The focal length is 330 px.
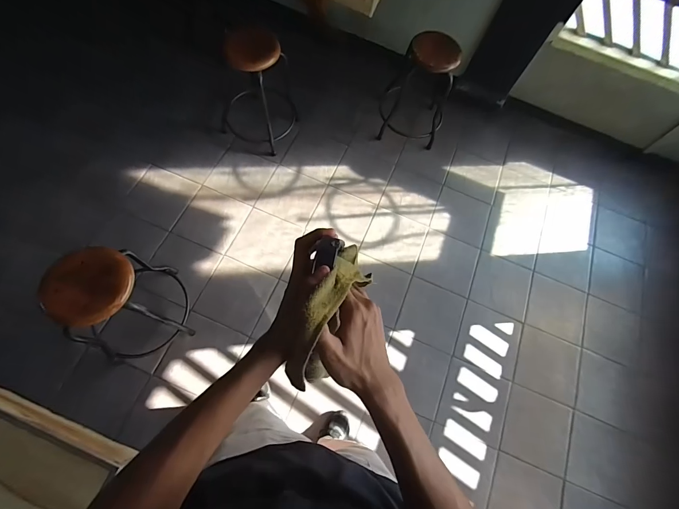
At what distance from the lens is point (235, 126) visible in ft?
5.498

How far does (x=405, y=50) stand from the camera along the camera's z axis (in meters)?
1.677

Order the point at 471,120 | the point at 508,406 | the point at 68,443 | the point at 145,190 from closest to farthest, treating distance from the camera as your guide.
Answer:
1. the point at 68,443
2. the point at 508,406
3. the point at 145,190
4. the point at 471,120

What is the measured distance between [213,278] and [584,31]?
6.743ft

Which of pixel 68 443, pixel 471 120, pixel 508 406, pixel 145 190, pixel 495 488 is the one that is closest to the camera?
pixel 68 443

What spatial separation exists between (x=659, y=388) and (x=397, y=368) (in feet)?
3.897

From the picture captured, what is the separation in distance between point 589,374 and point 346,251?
1.672 metres

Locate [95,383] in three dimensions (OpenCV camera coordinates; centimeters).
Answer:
(-93.5, 49.6, 125.2)

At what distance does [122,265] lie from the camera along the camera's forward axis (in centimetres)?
99.4

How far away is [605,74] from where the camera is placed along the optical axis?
5.392ft

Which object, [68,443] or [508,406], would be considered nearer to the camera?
[68,443]

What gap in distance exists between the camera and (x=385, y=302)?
4.937 feet

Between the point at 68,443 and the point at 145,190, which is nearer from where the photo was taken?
the point at 68,443

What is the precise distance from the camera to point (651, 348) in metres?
1.517

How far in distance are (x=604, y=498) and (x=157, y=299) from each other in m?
1.988

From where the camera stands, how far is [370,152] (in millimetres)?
1806

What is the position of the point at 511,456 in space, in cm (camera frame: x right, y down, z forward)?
(68.3, 80.4, 129.9)

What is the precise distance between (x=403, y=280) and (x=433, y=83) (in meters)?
1.111

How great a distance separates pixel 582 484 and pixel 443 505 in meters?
1.515

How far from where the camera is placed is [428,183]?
1.778 m

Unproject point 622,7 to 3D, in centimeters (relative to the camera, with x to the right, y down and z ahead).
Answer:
(121.6, -106.3, 140.4)

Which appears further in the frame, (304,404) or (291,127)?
(291,127)

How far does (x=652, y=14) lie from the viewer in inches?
54.67
